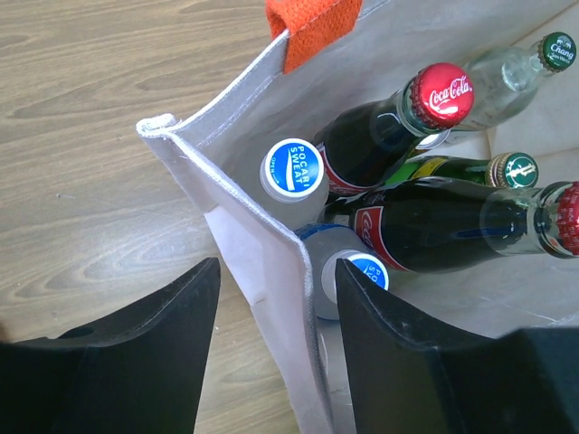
Prompt: Pixel x=364, y=387 — depth?
(a) 94 millimetres (b) 169 millimetres
Response: a

Prompt: Figure out whether pixel x=75, y=199 or pixel x=471, y=32 is nearer the camera.
(a) pixel x=471, y=32 (b) pixel x=75, y=199
Response: a

Prompt: delta depth pixel x=229, y=290 vs pixel x=332, y=53?
(a) 74 millimetres (b) 116 millimetres (c) 182 millimetres (d) 285 millimetres
Response: c

Prompt: what is distance between pixel x=86, y=185 and pixel x=229, y=290
(a) 177 millimetres (b) 258 millimetres
Response: a

Prompt: How far do you reckon pixel x=332, y=53 is from pixel x=175, y=268?
(a) 524 millimetres (b) 262 millimetres (c) 131 millimetres
Response: b

Prompt: Find the depth of pixel x=175, y=268.
(a) 85 millimetres (b) 223 millimetres (c) 138 millimetres (d) 361 millimetres
Response: d

Prompt: In this picture, how far from the camera is pixel x=86, y=185?
(a) 974 millimetres (b) 583 millimetres (c) 209 millimetres (d) 349 millimetres
Response: d

